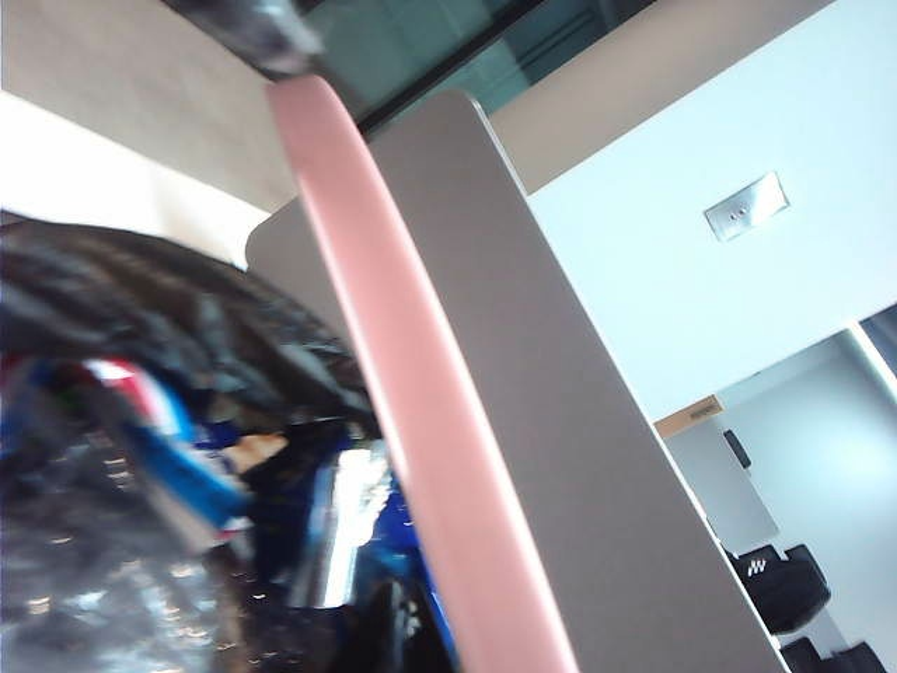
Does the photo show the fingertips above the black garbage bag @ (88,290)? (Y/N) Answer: N.
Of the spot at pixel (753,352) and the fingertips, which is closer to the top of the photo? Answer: The spot at pixel (753,352).
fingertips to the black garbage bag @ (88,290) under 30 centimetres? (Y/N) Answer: Y.
